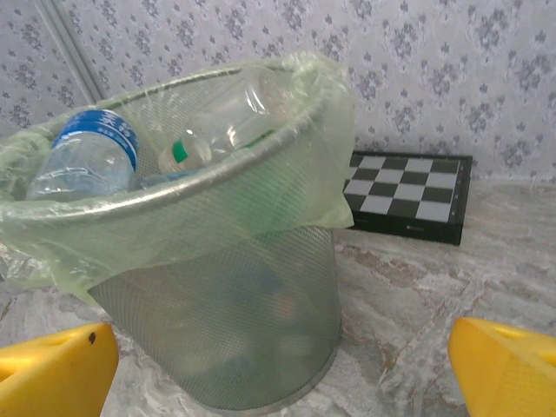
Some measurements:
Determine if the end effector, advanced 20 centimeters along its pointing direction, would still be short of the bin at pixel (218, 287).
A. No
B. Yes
A
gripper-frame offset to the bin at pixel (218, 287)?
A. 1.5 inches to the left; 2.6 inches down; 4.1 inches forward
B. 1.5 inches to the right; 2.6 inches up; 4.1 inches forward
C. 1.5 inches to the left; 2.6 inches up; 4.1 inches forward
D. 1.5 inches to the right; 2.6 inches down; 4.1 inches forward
A
